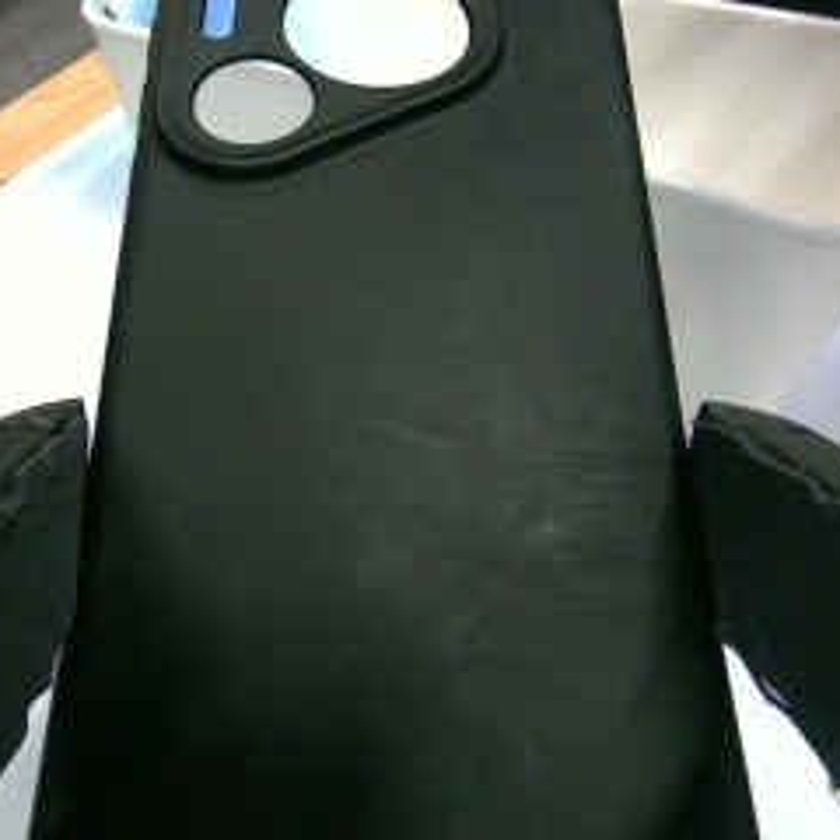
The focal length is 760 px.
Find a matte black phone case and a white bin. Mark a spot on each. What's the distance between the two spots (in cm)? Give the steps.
Matte black phone case: at (393, 652), depth ~ 8.0 cm
White bin: at (803, 131), depth ~ 24.5 cm
Gap across the image ~ 19.2 cm
Depth gap = 24.5 - 8.0 = 16.5 cm
Straight-line distance = sqrt(gap across the image**2 + depth gap**2) = sqrt(19.2**2 + 16.5**2) = 25.3 cm
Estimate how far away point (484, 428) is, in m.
0.088
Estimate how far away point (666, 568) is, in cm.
8.4
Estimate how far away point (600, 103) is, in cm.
10.5
